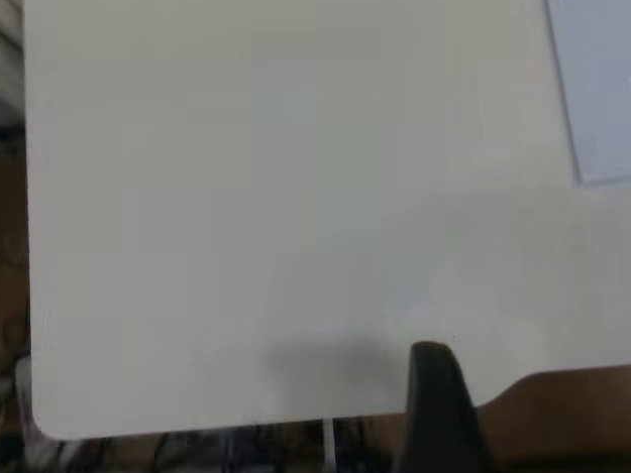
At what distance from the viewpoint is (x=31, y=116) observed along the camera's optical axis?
1.964ft

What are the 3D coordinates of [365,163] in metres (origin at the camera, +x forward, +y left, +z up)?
(0.561, -0.046, 0.066)

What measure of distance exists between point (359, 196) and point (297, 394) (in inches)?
7.29

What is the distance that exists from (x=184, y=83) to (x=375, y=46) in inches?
7.15

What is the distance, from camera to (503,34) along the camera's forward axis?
0.563 metres

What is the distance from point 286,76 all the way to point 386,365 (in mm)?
280

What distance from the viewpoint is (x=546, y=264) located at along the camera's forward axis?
53.4cm

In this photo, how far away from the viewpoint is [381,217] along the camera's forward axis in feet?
1.817

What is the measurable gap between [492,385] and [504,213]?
0.491 ft

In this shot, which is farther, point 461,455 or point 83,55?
point 83,55

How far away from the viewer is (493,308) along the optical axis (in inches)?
21.01

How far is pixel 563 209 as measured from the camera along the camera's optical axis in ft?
1.767

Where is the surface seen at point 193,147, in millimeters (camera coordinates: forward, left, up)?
(580, 114, 83)

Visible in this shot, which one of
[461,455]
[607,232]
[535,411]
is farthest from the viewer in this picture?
[535,411]

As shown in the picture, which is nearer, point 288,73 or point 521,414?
point 288,73

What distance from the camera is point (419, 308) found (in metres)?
0.540

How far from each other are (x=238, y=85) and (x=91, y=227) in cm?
19.0

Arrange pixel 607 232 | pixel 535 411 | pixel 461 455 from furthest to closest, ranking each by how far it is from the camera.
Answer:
pixel 535 411, pixel 607 232, pixel 461 455

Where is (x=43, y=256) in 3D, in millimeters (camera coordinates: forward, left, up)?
(579, 251, -19)

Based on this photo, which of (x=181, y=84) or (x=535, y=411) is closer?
(x=181, y=84)

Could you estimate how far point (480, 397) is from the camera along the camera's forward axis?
0.524 meters

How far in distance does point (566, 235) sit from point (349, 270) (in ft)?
0.622

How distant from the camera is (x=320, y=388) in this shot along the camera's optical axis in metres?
0.539
